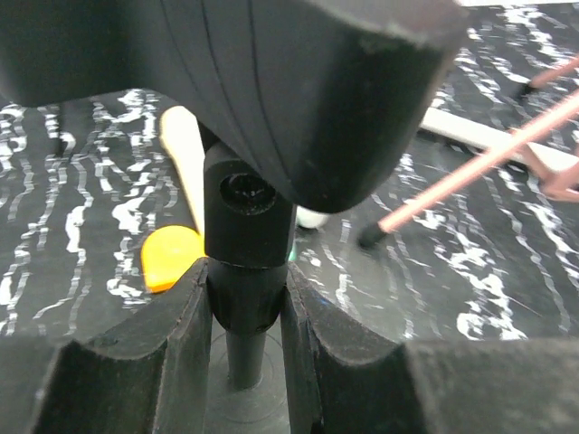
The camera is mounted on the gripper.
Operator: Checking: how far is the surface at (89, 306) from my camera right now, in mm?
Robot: 337
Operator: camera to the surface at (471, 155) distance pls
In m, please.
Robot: 0.486
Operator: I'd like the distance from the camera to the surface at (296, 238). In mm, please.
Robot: 400
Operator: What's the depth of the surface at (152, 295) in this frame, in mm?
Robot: 350
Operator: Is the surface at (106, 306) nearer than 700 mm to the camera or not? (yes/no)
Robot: yes
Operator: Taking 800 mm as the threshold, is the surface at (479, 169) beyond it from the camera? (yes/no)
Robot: no
